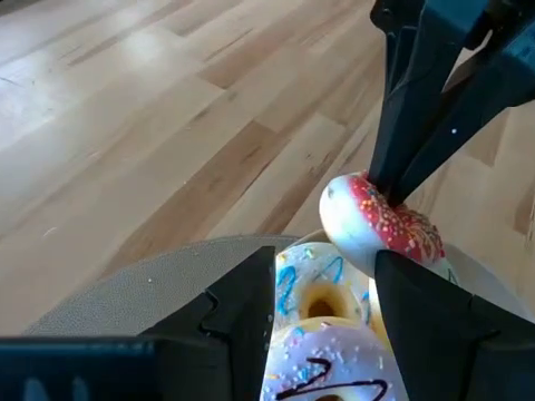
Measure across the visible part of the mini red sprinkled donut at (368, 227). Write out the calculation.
Physical size ≈ 3.9 cm
Edges: (322, 194), (428, 267)
Size in the image = √((428 − 322)² + (267 − 194)²) = 129 px
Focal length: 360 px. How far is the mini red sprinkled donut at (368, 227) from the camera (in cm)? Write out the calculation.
Distance = focal length × physical size ÷ size in the image = 360 × 3.9 ÷ 129 = 10.9 cm
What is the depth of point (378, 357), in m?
0.166
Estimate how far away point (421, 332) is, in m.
0.077
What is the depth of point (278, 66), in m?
0.398
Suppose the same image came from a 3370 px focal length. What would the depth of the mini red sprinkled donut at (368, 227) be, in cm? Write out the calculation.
Distance = focal length × physical size ÷ size in the image = 3370 × 3.9 ÷ 129 = 101.9 cm
